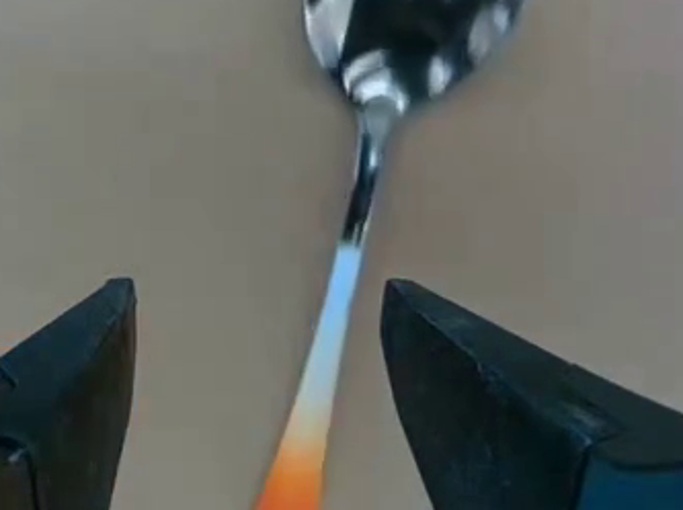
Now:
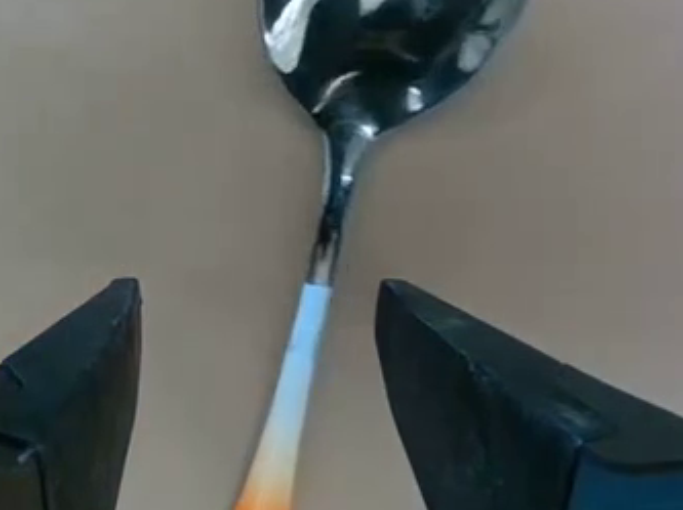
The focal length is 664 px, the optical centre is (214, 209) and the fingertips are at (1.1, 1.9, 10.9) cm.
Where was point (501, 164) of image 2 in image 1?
[514, 142]
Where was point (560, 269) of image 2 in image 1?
[568, 242]
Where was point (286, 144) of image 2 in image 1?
[322, 121]
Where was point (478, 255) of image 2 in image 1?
[490, 228]
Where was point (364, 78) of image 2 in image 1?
[392, 61]
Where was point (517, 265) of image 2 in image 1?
[530, 238]
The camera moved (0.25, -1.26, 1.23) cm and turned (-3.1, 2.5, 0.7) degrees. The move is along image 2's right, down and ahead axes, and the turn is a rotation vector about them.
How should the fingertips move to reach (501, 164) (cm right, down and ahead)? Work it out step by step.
Same point in image 1: (514, 142)
Lens distortion: small
Without the rotation = (514, 142) rotated by (3.1, -2.5, -0.7) degrees = (481, 104)
Parallax in y = 104 - 164 = -60 px
Pixels from centre = 104 - 209 = -105 px
Depth = (focal length * move down - pixels from centre * move ahead) / parallax = (664 * (-1.26) - (-105) * 1.23) / (-60) = (-836.64 - (-129.15)) / (-60) = -707.49 / (-60) = 11.8 cm
Right of the camera = (x - centre x) * depth / focal length = (501 - 214) * 11.8 / 664 = 5.1 cm
Down from the camera = (y - centre y) * depth / focal length = (164 - 209) * 11.8 / 664 = -0.8 cm
From the fingertips = (right, down, depth) - fingertips = (5.1, -0.8, 11.8) - (1.1, 1.9, 10.9) = (4.0, -2.7, 0.9) cm
If I closed now, would that point be between the fingertips? no
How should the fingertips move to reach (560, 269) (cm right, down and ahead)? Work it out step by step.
Same point in image 1: (568, 242)
Lens distortion: small
Without the rotation = (568, 242) rotated by (3.1, -2.5, -0.7) degrees = (531, 202)
Parallax in y = 202 - 269 = -67 px
Pixels from centre = 202 - 209 = -7 px
Depth = (focal length * move down - pixels from centre * move ahead) / parallax = (664 * (-1.26) - (-7) * 1.23) / (-67) = (-836.64 - (-8.61)) / (-67) = -828.03 / (-67) = 12.4 cm
Right of the camera = (x - centre x) * depth / focal length = (560 - 214) * 12.4 / 664 = 6.5 cm
Down from the camera = (y - centre y) * depth / focal length = (269 - 209) * 12.4 / 664 = 1.1 cm
From the fingertips = (right, down, depth) - fingertips = (6.5, 1.1, 12.4) - (1.1, 1.9, 10.9) = (5.4, -0.8, 1.5) cm
If I closed now, would that point be between the fingertips? no
